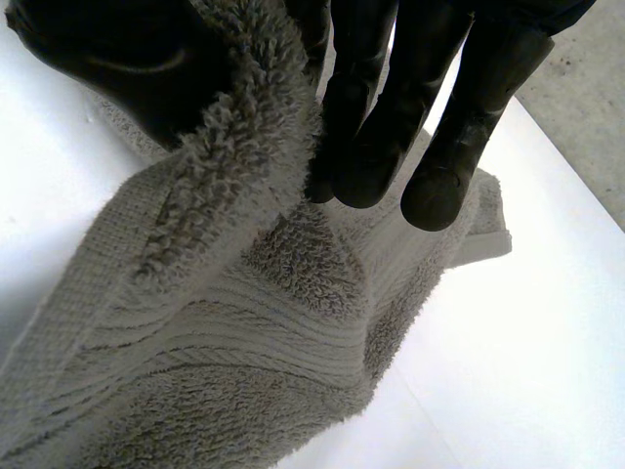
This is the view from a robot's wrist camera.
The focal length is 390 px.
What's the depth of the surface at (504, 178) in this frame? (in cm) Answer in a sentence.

The range from the camera to the surface at (504, 178) is 44.4 cm.

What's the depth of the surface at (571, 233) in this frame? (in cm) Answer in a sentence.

The range from the camera to the surface at (571, 233) is 46.7 cm.

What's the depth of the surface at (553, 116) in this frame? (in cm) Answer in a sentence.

The range from the camera to the surface at (553, 116) is 58.1 cm.

